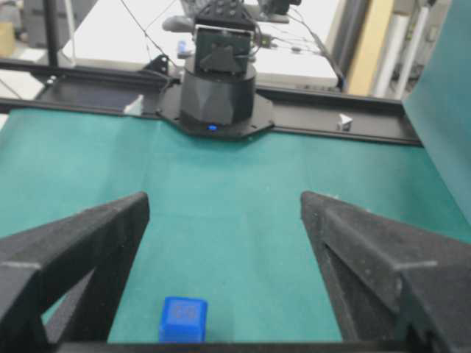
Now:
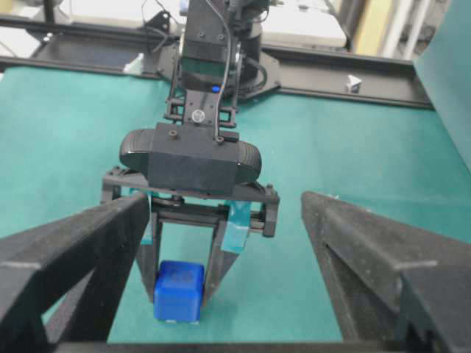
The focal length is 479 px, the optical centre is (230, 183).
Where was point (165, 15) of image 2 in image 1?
[163, 59]
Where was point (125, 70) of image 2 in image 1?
[125, 111]
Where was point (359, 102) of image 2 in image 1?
[350, 140]
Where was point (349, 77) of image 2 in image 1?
[340, 116]
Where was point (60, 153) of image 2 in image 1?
[62, 190]
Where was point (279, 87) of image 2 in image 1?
[273, 125]
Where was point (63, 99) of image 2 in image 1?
[65, 139]
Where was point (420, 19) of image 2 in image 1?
[410, 59]
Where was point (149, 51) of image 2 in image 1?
[148, 93]
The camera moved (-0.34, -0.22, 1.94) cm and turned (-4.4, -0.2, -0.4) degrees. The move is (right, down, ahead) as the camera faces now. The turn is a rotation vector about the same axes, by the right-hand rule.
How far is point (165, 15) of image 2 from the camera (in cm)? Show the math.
In image 1: (163, 59)
Lens distortion: small
With the camera's turn undone = (163, 59) rotated by (4.4, 0.2, 0.4) degrees = (164, 18)
Shift in y = 18 - 15 = 3 px, too small to triangulate
Estimated depth ~ 76.7 cm
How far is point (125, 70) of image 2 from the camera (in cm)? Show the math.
In image 1: (125, 111)
Lens distortion: small
With the camera's turn undone = (125, 111) rotated by (4.4, 0.2, 0.4) degrees = (126, 72)
Shift in y = 72 - 70 = 2 px, too small to triangulate
Estimated depth ~ 68.8 cm
